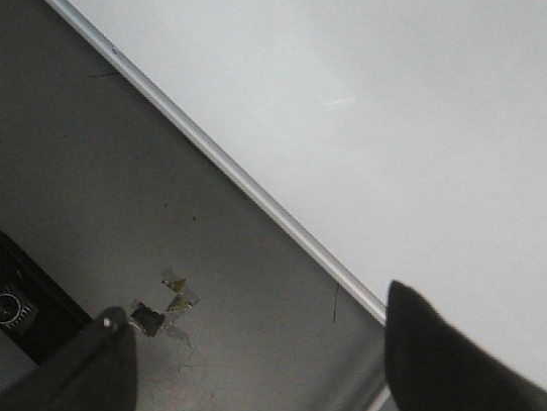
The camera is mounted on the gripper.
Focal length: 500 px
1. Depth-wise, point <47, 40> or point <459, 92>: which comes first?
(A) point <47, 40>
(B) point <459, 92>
(B)
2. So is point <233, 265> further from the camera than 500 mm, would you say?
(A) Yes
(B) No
(A)
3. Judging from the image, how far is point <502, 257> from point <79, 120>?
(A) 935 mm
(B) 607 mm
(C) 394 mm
(A)
